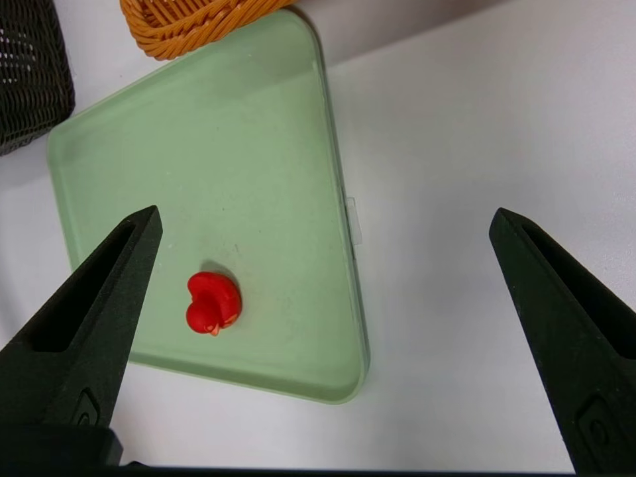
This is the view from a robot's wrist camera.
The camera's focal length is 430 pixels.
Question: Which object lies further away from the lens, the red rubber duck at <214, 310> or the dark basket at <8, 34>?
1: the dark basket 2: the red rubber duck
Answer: 1

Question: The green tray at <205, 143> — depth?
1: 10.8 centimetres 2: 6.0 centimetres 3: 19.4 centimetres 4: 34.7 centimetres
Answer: 4

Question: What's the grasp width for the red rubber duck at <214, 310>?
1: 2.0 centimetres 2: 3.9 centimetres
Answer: 2

